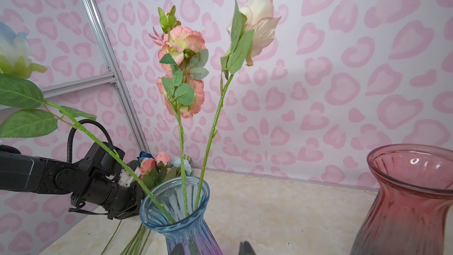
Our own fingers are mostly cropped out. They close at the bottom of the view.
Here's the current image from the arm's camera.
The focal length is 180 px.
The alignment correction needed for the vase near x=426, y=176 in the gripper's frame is 28 cm right and 5 cm down.
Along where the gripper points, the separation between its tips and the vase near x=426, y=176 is 13 cm.
